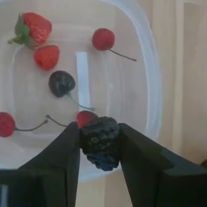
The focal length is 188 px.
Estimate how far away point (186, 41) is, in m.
0.23
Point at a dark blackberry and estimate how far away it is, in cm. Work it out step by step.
Position in the image: (101, 143)
Endpoints: (100, 117), (100, 168)
Span in the image = 168 − 117 = 51 px
Actual span ≈ 2.6 cm
Distance from the camera = focal length × actual span ÷ span in the image = 188 × 2.6 ÷ 51 = 9.6 cm
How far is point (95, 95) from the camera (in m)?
0.20
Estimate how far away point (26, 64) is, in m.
0.19
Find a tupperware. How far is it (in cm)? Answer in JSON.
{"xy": [31, 121], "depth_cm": 18.9}
